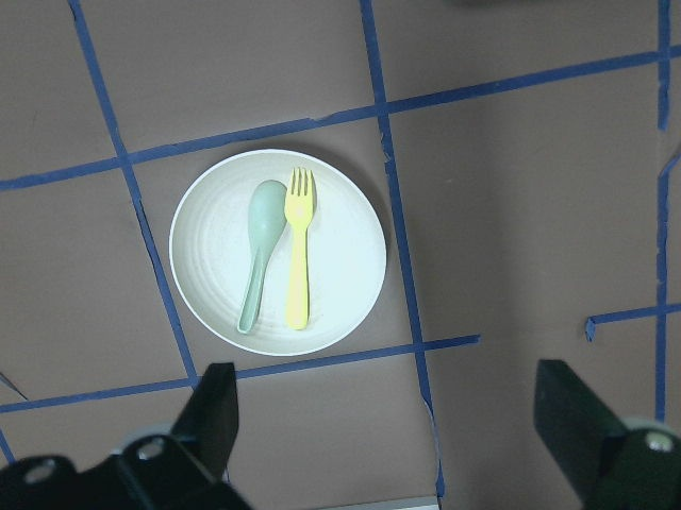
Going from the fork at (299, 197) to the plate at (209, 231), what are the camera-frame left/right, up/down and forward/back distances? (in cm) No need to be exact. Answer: left: 9 cm; down: 3 cm; forward: 3 cm
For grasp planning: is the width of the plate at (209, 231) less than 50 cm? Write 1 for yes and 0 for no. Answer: 1
